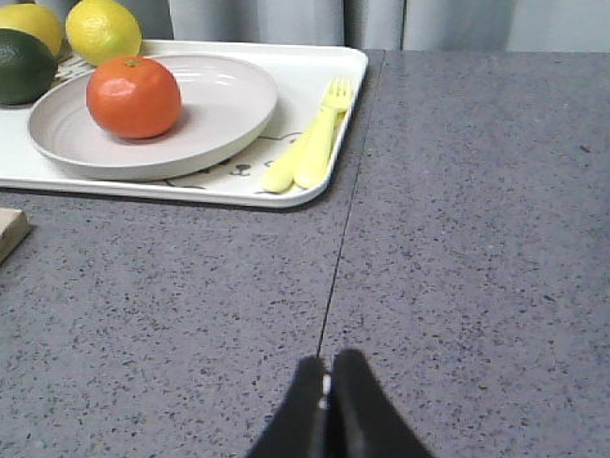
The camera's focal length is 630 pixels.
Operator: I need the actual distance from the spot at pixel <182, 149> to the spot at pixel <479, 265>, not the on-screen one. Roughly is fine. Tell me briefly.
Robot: Roughly 25 centimetres in a straight line.
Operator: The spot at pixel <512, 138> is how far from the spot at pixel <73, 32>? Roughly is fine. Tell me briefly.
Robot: Approximately 41 centimetres.
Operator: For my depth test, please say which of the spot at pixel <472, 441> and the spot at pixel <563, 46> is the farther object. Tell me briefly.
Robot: The farther one is the spot at pixel <563, 46>.
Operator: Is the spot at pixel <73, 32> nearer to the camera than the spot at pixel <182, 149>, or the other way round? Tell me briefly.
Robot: I'd say the spot at pixel <182, 149>.
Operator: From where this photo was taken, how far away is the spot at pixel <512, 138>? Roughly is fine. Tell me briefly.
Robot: Somewhere near 50 centimetres.
